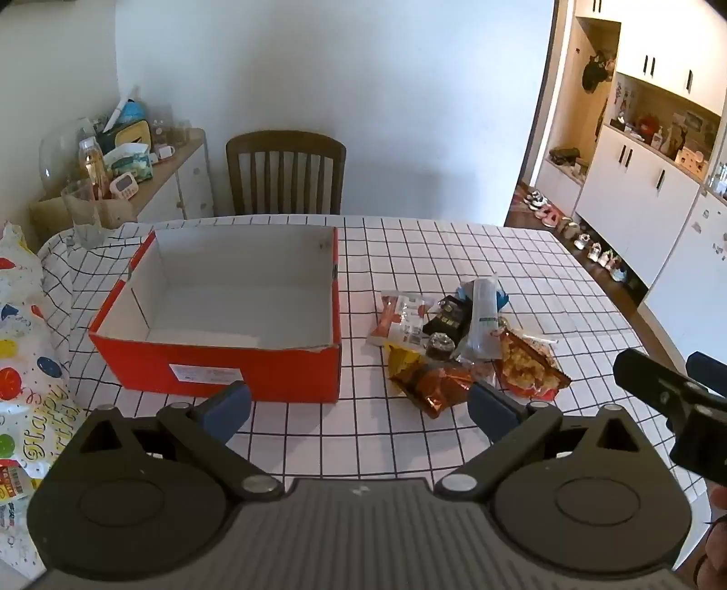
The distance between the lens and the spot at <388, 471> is 31 cm.
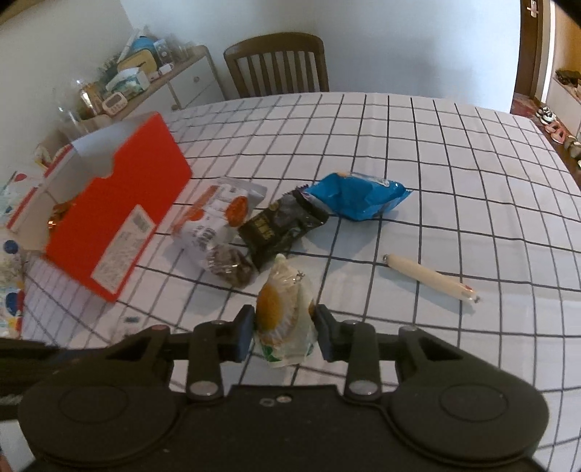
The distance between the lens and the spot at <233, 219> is 25 cm.
